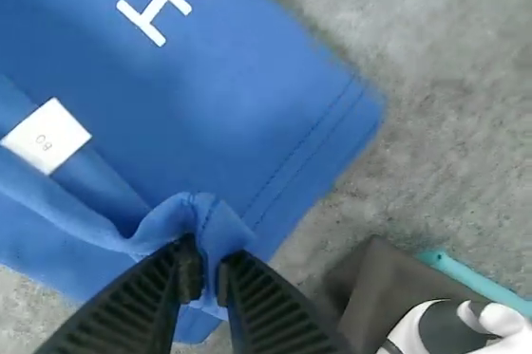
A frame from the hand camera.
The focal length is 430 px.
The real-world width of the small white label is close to 0.024 m.
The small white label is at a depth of 0.159 m.
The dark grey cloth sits 0.178 m from the camera.
